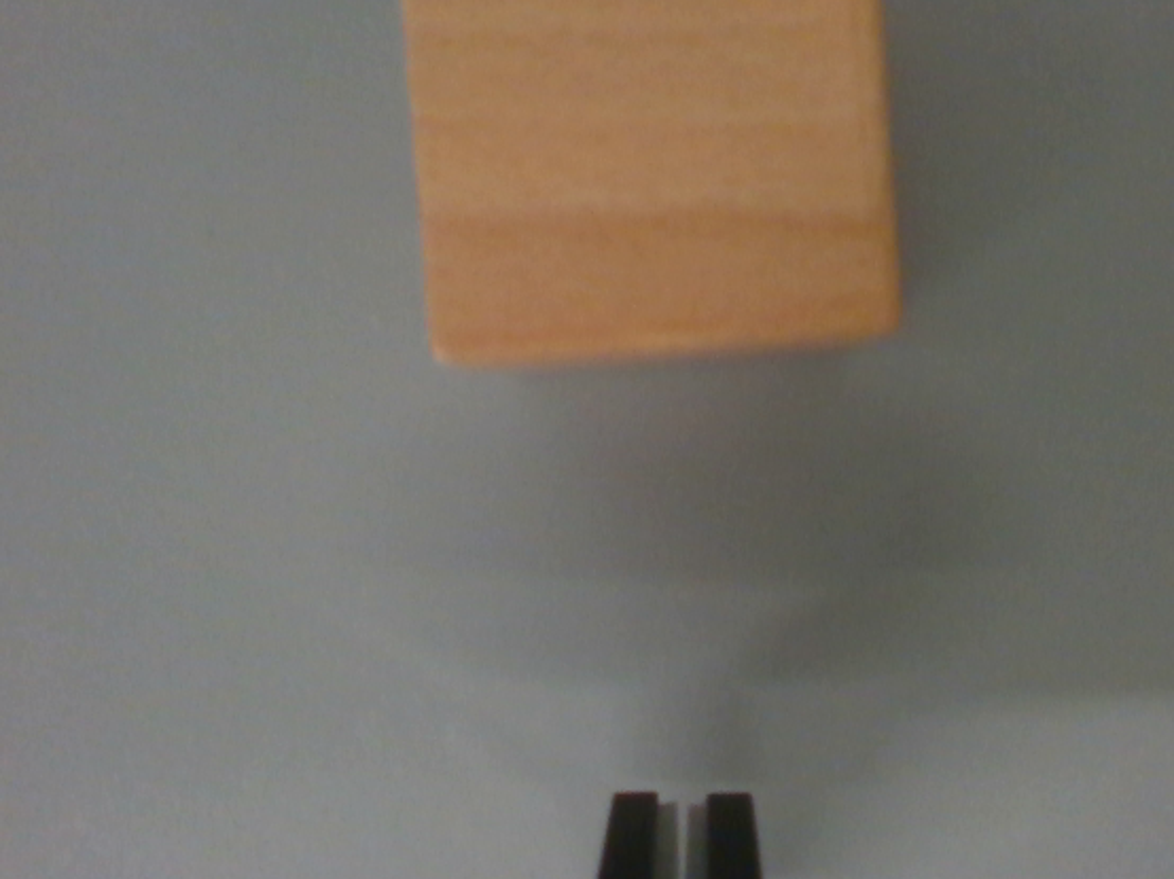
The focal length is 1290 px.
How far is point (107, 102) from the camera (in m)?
0.163
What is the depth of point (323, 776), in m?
0.165
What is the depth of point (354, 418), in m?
0.163
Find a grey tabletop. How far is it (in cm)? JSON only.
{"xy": [1124, 577], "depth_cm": 16.3}
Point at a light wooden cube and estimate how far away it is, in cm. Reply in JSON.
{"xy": [647, 121], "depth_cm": 11.9}
